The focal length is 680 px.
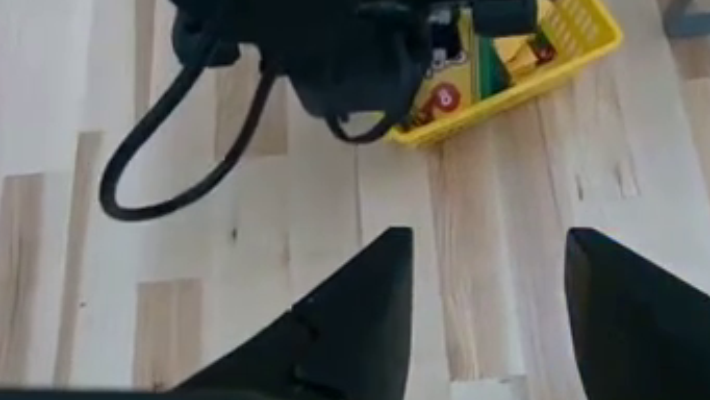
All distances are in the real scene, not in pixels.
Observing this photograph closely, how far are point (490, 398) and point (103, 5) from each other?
1.204 ft

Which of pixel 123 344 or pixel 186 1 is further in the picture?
pixel 123 344

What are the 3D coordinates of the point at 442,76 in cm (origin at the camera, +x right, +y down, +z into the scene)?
(5.6, -7.8, 41.7)

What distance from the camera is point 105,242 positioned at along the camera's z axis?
0.43 m

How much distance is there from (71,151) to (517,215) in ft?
0.94

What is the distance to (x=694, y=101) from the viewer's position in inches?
16.78

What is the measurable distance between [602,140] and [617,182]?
29mm

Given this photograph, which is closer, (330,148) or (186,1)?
(186,1)

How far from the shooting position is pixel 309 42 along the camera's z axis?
0.813 feet

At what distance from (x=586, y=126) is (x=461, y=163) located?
8.7 cm

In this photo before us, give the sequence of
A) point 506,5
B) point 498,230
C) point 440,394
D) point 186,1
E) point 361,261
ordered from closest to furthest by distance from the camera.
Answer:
point 361,261 < point 186,1 < point 506,5 < point 440,394 < point 498,230

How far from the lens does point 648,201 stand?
1.341 feet

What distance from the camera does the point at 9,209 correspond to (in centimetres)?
43.9

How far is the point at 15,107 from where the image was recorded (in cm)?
46.1

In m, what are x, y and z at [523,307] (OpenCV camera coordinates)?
(0.100, 0.063, 0.396)

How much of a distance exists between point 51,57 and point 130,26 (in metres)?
0.06

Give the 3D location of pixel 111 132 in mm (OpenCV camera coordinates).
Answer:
(-155, -45, 450)

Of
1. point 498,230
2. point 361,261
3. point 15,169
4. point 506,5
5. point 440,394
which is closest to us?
point 361,261

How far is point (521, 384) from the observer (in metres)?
0.38

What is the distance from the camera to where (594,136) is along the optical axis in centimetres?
42.4

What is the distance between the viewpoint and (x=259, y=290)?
41.2 centimetres

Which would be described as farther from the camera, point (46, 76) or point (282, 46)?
point (46, 76)
